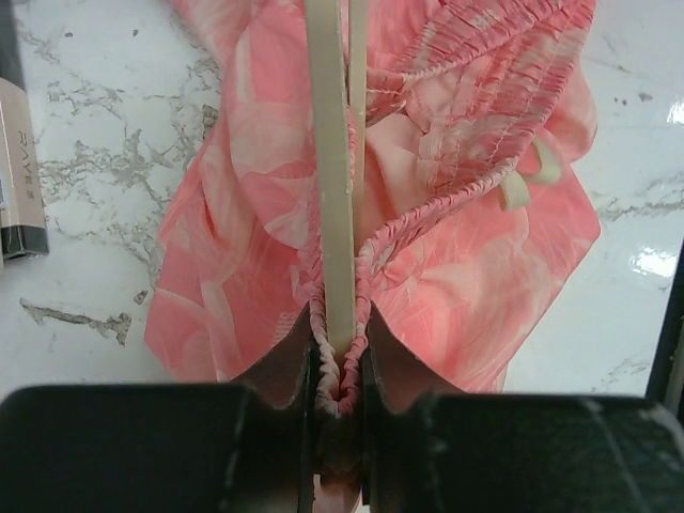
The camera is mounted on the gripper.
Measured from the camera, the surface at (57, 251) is 0.235 m away.
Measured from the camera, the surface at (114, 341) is 0.235 m away.
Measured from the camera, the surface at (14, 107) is 0.227 m away.
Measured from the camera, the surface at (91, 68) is 0.241 m away.
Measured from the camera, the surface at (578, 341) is 0.251 m away.
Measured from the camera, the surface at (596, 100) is 0.259 m away.
